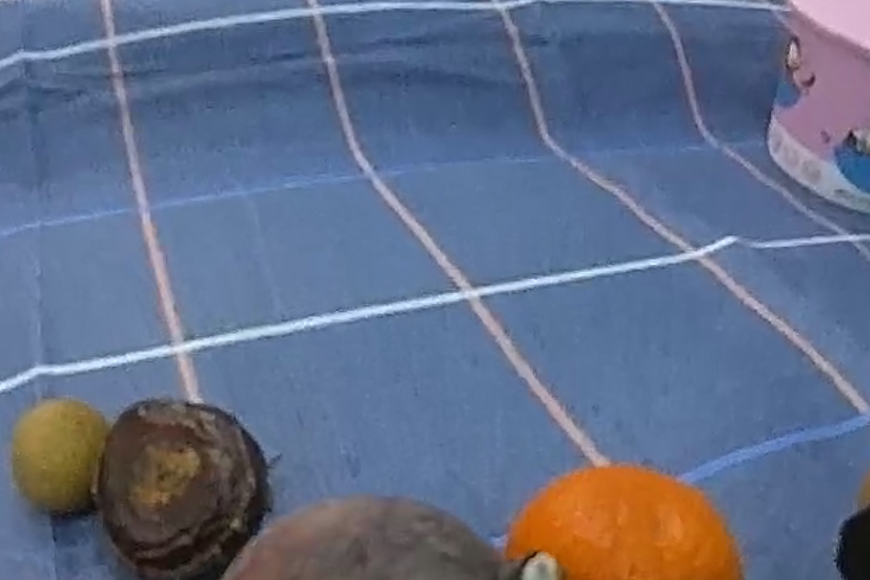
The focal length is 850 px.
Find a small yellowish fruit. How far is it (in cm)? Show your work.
Pixel: (59, 452)
Edge pixels: (42, 512), (67, 398)
Size in pixels = √((67 − 42)² + (512 − 398)²) = 117 px
Actual size ≈ 2.6 cm
Depth = focal length × actual size / size in pixels = 850 × 2.6 / 117 = 18.9 cm
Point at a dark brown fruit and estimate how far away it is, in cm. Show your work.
Pixel: (180, 490)
Edge pixels: (121, 559), (230, 414)
Size in pixels = √((230 − 121)² + (559 − 414)²) = 181 px
Actual size ≈ 3.7 cm
Depth = focal length × actual size / size in pixels = 850 × 3.7 / 181 = 17.4 cm
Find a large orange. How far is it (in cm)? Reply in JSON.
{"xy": [636, 572], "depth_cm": 14.0}
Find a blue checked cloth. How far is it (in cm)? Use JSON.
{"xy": [335, 244], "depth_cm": 28.0}
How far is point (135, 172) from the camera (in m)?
0.312
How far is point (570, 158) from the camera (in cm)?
34.3
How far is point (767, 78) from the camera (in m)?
0.385
